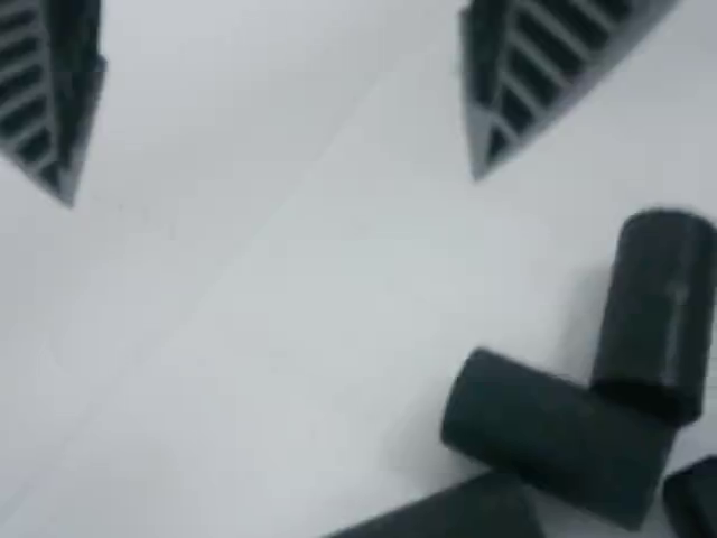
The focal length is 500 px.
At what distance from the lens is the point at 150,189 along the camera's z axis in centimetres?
19.1

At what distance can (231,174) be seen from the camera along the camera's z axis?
0.187 meters

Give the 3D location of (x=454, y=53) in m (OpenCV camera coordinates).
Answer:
(0.027, -0.070, 0.164)

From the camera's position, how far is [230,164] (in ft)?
0.606

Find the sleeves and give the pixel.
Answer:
[549,437]

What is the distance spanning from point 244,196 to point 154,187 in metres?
0.034

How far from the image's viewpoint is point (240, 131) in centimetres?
17.9

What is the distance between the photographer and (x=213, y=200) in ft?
0.628

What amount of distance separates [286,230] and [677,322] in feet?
0.452

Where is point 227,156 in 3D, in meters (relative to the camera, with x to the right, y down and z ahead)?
(-0.052, -0.041, 0.183)

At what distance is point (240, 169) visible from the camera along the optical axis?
18.6cm

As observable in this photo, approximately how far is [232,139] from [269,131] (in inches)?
0.54

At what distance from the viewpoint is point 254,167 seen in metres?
0.185

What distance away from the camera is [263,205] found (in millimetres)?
192

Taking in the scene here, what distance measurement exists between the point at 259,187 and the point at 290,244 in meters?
0.025
